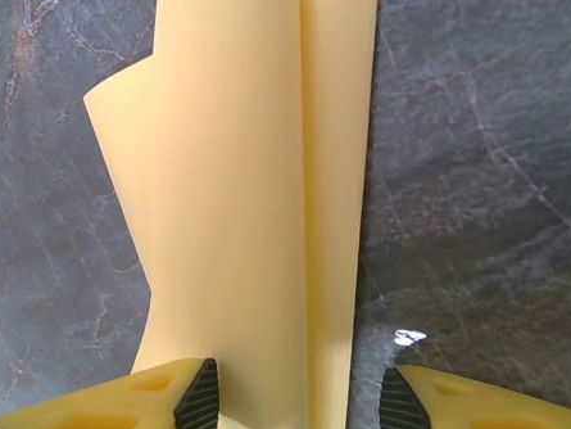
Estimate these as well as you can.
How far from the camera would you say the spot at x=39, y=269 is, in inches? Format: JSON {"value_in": 6.8}
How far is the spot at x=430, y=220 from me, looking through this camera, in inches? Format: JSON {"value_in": 3.0}
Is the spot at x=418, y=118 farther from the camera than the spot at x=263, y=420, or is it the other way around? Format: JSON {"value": "spot at x=263, y=420"}
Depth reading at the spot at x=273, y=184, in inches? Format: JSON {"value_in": 3.3}
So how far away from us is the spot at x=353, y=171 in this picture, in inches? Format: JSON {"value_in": 3.2}
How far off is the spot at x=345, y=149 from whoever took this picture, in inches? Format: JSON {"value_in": 3.1}
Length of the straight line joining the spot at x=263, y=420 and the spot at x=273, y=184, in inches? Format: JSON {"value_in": 1.9}
